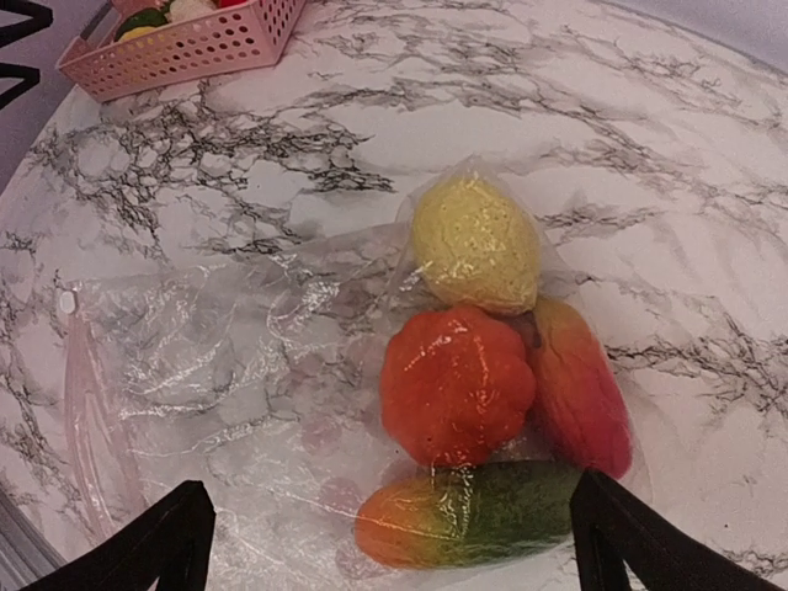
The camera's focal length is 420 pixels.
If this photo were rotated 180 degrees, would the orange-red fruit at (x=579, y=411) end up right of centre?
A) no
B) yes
A
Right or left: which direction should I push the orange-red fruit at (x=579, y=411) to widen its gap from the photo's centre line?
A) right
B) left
A
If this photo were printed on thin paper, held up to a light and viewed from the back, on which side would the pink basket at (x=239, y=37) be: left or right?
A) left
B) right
B
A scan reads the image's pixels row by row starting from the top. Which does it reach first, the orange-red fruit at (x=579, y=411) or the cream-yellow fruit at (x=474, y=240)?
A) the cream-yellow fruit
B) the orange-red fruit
A
